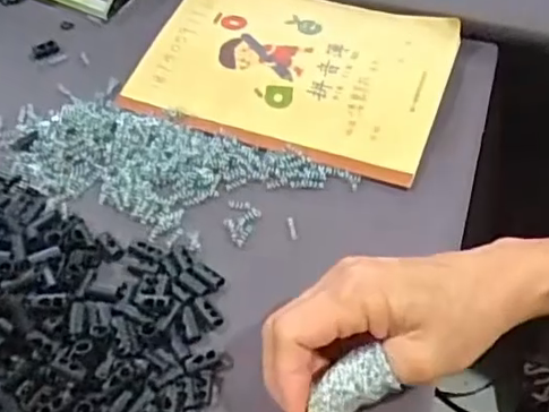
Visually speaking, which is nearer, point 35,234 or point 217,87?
point 35,234

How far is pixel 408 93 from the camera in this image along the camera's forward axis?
1.440ft

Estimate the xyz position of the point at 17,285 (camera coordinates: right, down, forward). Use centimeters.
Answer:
(-13.4, 4.1, 36.3)

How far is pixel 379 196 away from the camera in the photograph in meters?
0.412

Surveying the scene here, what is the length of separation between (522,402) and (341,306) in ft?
0.870

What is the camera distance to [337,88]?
448 mm

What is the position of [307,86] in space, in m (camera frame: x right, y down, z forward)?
(0.023, -0.082, 0.452)

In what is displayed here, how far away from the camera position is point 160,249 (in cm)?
39.3

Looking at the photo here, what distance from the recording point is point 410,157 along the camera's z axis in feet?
1.365

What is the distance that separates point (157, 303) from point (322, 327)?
4.20 inches

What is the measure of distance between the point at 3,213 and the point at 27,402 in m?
0.121

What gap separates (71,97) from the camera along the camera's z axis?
0.474 meters

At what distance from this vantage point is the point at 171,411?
0.337 m

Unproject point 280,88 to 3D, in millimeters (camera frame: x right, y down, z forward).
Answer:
(4, -80, 452)

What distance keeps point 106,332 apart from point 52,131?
0.501ft

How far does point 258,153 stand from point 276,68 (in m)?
0.072

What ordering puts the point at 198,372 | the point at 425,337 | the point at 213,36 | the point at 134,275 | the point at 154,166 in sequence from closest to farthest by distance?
the point at 425,337 → the point at 198,372 → the point at 134,275 → the point at 154,166 → the point at 213,36

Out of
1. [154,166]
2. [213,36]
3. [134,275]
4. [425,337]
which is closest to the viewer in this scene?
[425,337]

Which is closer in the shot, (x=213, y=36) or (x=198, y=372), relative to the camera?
(x=198, y=372)

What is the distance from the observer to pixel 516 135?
0.512 metres

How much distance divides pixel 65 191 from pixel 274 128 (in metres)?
0.138

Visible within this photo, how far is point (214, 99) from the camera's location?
458 mm

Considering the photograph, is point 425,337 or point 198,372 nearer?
point 425,337
